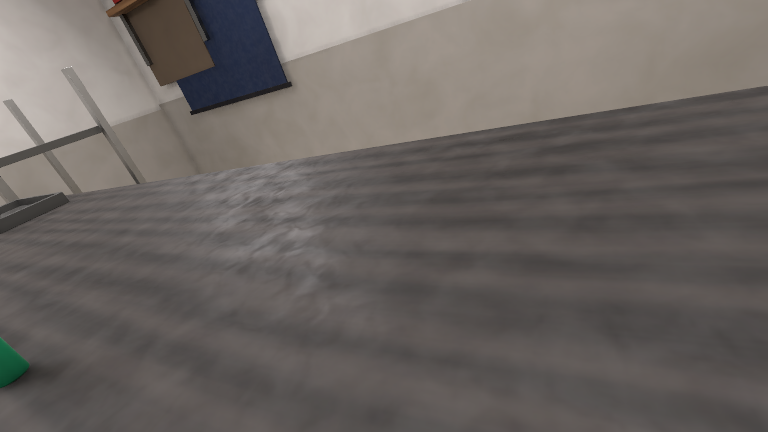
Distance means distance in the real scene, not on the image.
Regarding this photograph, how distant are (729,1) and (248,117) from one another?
3463mm

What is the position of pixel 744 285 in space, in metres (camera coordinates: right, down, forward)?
(0.189, 0.037, 0.185)

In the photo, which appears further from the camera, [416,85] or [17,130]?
[17,130]

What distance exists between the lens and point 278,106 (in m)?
3.20

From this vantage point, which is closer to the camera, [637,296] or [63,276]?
[637,296]

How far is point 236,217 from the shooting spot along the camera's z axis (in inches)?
19.84

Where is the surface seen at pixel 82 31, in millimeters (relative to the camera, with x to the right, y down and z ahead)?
(-2769, -1695, 3234)

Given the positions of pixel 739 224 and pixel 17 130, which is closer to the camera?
pixel 739 224

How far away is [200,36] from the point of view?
10.078ft

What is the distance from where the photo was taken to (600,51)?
6.821 ft

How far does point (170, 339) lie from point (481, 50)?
249.1 cm

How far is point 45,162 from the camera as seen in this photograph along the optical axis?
9.640 feet

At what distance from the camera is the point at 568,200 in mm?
300

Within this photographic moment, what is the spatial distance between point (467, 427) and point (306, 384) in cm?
9.8

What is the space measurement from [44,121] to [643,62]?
4.46m

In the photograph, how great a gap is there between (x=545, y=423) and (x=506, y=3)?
2.50 meters

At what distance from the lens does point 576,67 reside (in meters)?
2.17

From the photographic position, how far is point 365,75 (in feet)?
8.93

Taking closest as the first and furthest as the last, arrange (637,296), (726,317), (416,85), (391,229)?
(726,317), (637,296), (391,229), (416,85)

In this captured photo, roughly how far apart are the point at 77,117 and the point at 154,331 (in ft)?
13.02

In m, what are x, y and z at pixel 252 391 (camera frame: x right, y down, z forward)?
(-0.082, 0.109, 0.218)

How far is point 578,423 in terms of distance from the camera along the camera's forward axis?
151mm

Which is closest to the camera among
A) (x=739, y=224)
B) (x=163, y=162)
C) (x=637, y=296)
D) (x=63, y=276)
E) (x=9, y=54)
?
(x=637, y=296)
